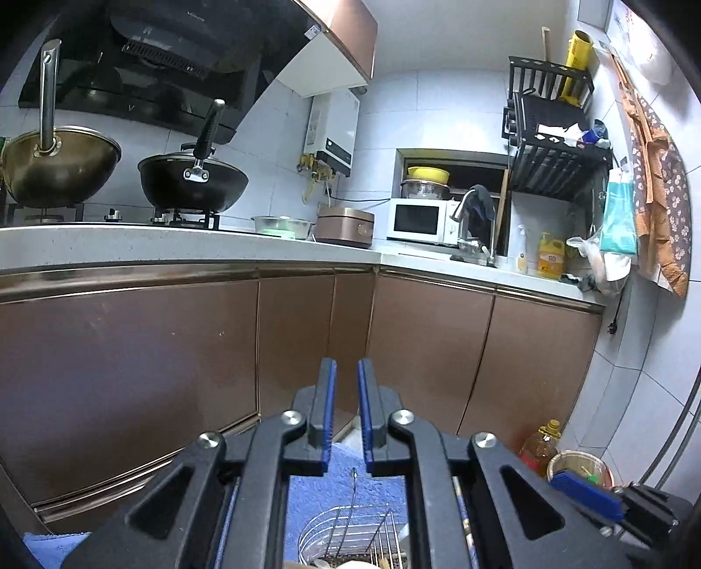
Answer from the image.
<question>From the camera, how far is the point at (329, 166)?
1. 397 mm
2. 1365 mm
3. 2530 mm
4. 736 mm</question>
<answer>2. 1365 mm</answer>
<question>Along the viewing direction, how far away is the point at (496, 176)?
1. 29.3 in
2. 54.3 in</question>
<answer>2. 54.3 in</answer>
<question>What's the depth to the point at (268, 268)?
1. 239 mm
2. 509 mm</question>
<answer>2. 509 mm</answer>
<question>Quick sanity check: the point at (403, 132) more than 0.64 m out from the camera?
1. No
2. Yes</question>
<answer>2. Yes</answer>
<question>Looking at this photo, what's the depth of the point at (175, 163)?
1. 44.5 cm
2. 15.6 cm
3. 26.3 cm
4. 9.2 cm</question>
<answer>1. 44.5 cm</answer>
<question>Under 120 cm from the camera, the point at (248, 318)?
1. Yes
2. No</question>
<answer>1. Yes</answer>
